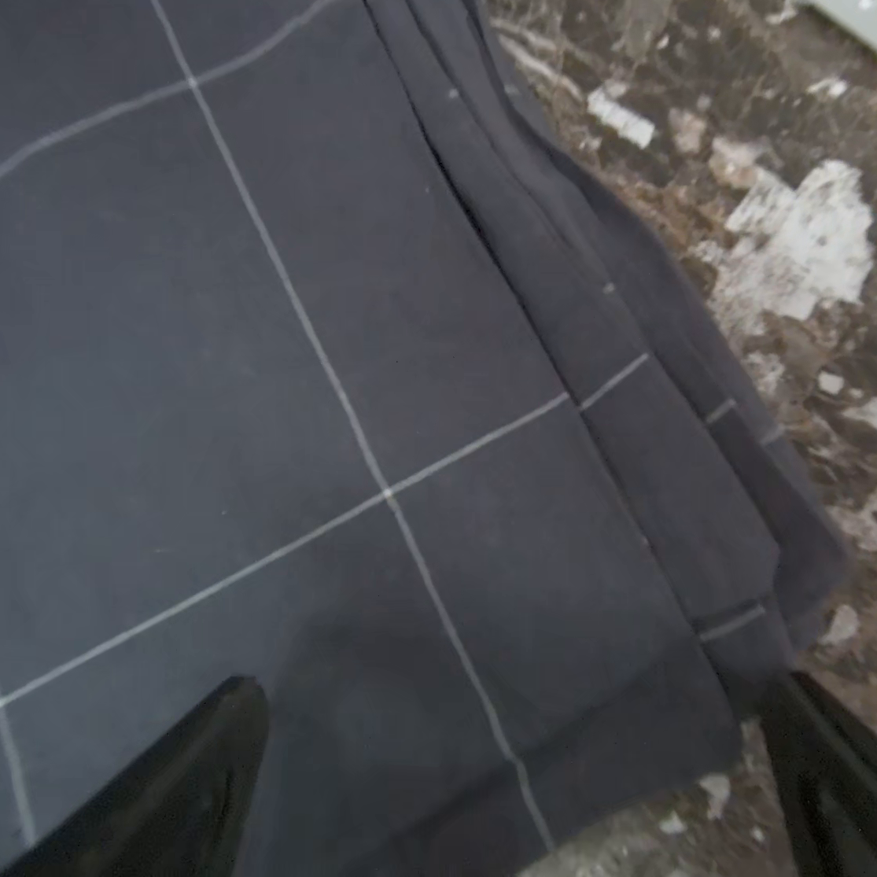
Question: how much do i slide the jaws over and up or down so they're lined up on the grey cloth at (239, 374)
In centimeters, please. Positive means left and up.
Answer: [+5.6, +4.5]

Question: What's the z-distance of the grey cloth from the camera? In centimeters, please.
Answer: 10.8

